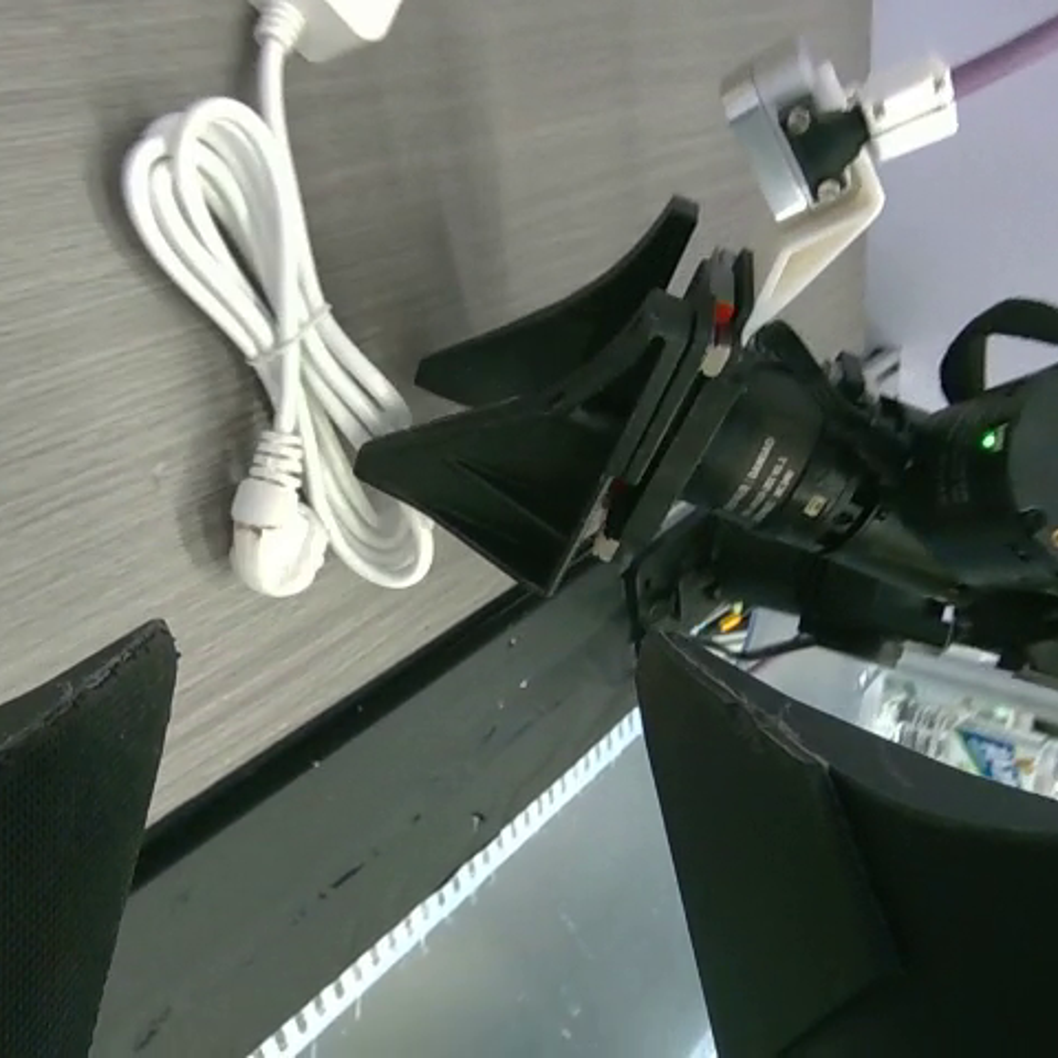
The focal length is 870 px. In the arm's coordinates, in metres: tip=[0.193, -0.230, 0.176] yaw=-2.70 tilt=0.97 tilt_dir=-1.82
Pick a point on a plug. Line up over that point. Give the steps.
Plug: at (320, 34)
Spot straight below the gripper: (53, 520)
Error right in the picture ≈ 0.088 m
Error up in the picture ≈ 0.154 m
Picture right, in the arm's axes = (cos(yaw), sin(yaw)) = (cos(-2.70), sin(-2.70)) = (-0.904, -0.427)
Picture up, in the arm's axes = (-sin(yaw), cos(yaw)) = (0.427, -0.904)
Move = error right · picture right + error up · picture up = 0.088 · (-0.904, -0.427) + 0.154 · (0.427, -0.904) = (-0.014, -0.177) m
New position = tip + move = (0.193, -0.230) + (-0.014, -0.177) = (0.179, -0.407) m
Distance to move = √((-0.014)² + (-0.177)²) = 0.178 m
Lined up before the move (within 0.02 m)? 0.178 ≥ 0.02, so no
